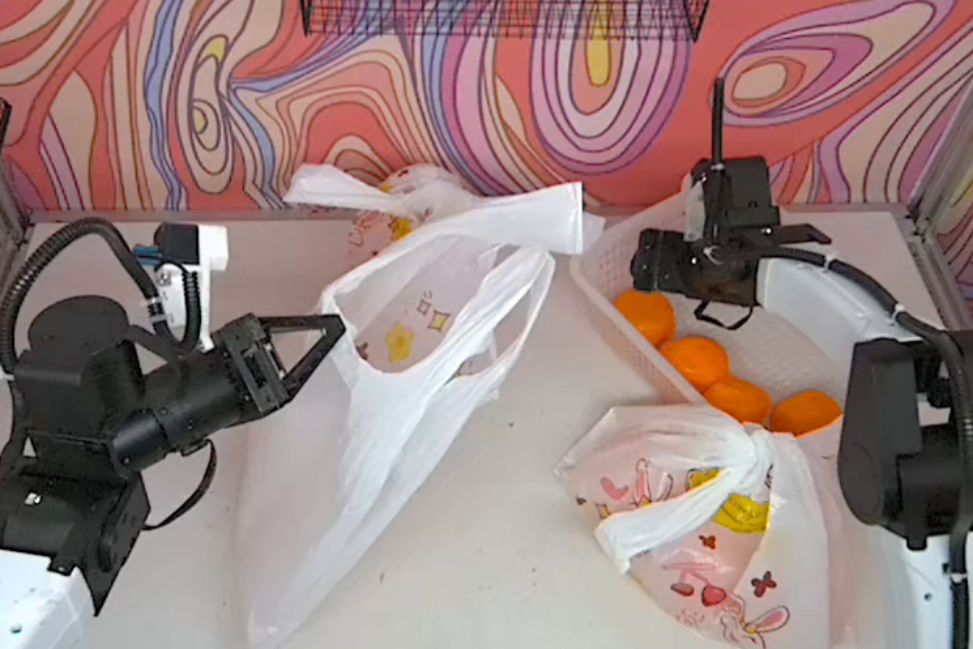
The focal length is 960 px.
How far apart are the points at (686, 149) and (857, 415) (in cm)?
61.2
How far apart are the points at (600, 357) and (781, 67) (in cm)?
40.2
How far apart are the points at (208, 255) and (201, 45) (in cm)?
51.3
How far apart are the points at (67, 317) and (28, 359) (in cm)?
3.7
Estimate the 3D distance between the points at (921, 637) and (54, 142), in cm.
104.7
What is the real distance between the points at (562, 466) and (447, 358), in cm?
39.5
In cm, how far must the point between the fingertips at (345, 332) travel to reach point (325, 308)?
2.4
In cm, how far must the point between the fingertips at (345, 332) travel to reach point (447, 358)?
10.7
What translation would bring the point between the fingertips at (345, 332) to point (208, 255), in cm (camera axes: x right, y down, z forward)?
-9.0, -5.4, -4.7
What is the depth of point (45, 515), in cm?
54.4
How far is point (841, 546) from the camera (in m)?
0.81
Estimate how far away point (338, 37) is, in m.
1.08
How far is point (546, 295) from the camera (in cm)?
60.6
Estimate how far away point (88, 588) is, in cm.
53.3
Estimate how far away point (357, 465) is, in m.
0.67
